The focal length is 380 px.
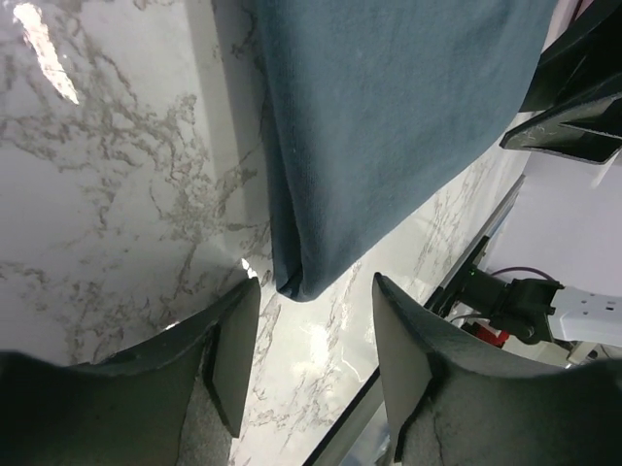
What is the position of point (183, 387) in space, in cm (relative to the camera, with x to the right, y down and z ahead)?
(-2.3, 2.7, 6.6)

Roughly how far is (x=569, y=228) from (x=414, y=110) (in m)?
0.789

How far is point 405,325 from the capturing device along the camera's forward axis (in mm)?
92

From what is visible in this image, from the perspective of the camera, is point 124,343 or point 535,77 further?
point 535,77

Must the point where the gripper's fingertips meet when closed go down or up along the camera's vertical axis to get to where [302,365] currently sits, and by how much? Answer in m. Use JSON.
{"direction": "down", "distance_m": 0.064}

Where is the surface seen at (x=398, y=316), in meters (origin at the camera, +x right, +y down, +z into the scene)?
(0.021, 0.021, 0.097)

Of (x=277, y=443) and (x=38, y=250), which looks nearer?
(x=38, y=250)

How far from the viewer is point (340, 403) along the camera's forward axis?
0.373 m

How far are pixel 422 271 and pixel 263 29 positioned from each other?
340 mm

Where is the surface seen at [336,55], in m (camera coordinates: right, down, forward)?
(0.006, -0.050, 0.107)

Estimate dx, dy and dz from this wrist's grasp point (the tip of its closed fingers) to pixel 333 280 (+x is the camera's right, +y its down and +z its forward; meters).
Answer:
(0.009, 0.001, 0.013)

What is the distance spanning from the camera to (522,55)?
209mm

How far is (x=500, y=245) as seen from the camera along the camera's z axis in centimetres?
90.4

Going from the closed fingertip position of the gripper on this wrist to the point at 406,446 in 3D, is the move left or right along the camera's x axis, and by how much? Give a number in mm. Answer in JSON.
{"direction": "right", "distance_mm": 23}

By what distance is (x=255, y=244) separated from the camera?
5.55 inches

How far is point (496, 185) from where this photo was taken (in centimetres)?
53.1

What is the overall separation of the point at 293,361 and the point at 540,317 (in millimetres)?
448

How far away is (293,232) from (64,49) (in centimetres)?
9.6

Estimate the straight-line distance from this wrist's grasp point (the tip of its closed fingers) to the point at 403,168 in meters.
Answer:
0.064

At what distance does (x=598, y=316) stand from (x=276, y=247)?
516 mm

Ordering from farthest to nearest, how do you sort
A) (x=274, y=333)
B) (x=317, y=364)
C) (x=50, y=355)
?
1. (x=317, y=364)
2. (x=274, y=333)
3. (x=50, y=355)

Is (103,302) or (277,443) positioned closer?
(103,302)

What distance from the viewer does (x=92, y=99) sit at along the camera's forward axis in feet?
0.247

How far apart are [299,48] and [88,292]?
8.1 cm

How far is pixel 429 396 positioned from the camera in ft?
0.227

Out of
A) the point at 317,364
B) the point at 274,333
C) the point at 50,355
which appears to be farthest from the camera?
the point at 317,364

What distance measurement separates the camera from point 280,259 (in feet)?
0.510
